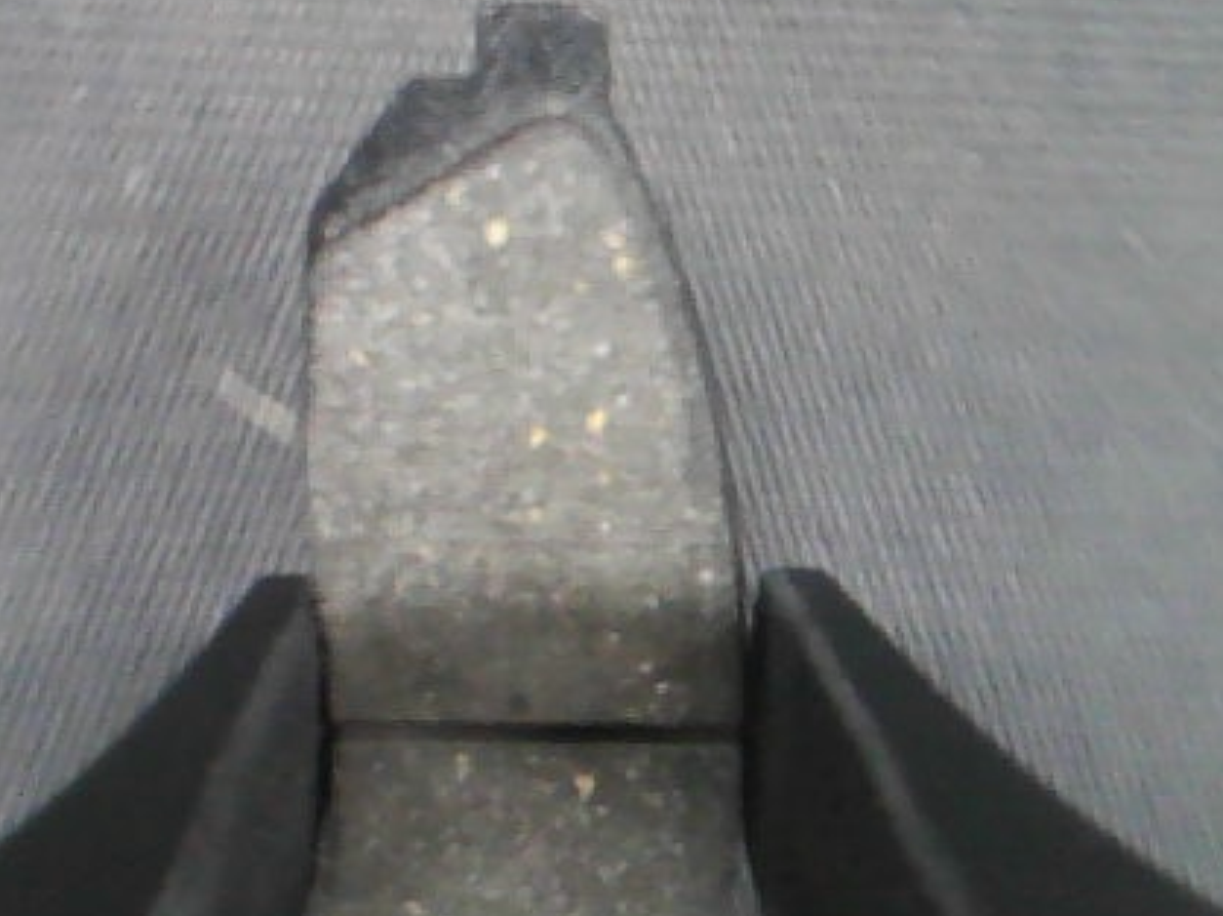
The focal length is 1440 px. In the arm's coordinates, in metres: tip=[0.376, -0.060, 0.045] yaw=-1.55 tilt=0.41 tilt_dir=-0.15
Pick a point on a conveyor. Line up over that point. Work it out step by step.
Conveyor: at (1107, 112)
Spot straight below the gripper: (551, 672)
Error right in the picture ~ 0.067 m
Error up in the picture ~ 0.055 m
Picture right, in the arm's axes = (cos(yaw), sin(yaw)) = (cos(-1.55), sin(-1.55)) = (0.021, -1.000)
Picture up, in the arm's axes = (-sin(yaw), cos(yaw)) = (1.000, 0.021)
Move = error right * picture right + error up * picture up = 0.067 * (0.021, -1.000) + 0.055 * (1.000, 0.021) = (0.056, -0.066) m
New position = tip + move = (0.376, -0.060) + (0.056, -0.066) = (0.432, -0.126) m
Distance to move = sqrt(0.056**2 + (-0.066)**2) = 0.087 m
Lined up before the move (within 0.02 m)? 0.087 >= 0.02, so no
